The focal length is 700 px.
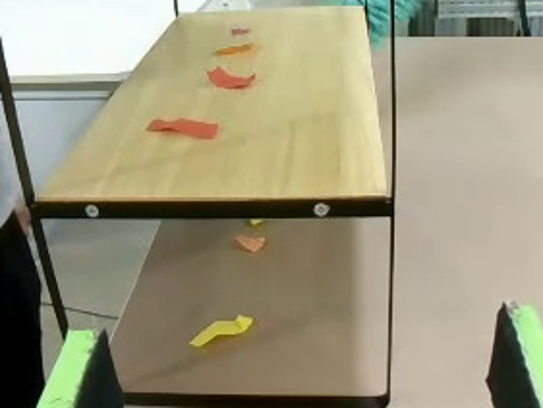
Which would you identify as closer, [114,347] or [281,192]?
[281,192]

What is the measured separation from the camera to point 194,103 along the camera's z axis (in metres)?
0.491

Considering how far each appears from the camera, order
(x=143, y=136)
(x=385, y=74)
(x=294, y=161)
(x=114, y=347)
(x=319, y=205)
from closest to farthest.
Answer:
(x=319, y=205)
(x=294, y=161)
(x=143, y=136)
(x=114, y=347)
(x=385, y=74)

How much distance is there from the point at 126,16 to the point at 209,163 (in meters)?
1.062

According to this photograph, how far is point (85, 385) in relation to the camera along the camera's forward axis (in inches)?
4.81

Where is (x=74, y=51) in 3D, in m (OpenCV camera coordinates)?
(-0.349, -0.266, 1.184)

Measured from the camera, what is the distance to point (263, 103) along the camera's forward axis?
0.483m

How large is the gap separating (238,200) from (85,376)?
0.822ft

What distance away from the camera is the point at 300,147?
0.418m

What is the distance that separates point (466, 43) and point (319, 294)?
0.674 metres

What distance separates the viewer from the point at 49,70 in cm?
109.3

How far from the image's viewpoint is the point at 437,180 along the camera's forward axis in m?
0.698

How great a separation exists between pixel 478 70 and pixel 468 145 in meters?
0.258

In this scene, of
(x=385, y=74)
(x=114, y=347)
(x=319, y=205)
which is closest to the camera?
(x=319, y=205)

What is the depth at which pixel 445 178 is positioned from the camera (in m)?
0.703

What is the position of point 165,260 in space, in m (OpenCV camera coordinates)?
(-0.092, 0.050, 0.608)

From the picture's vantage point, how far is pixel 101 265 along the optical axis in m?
2.160

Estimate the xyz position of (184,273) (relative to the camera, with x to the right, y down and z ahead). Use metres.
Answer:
(-0.073, 0.060, 0.590)

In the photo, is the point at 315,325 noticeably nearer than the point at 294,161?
No

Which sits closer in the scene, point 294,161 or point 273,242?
point 294,161

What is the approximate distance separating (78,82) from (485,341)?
80.1cm

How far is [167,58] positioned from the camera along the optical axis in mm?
579

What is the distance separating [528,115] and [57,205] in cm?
63.4
